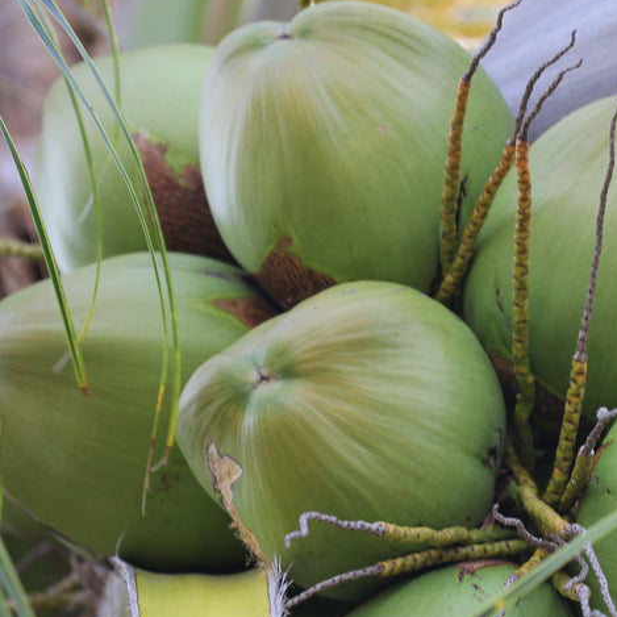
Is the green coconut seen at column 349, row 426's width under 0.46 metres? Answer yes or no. yes
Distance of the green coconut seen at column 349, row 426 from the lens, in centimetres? 92.2
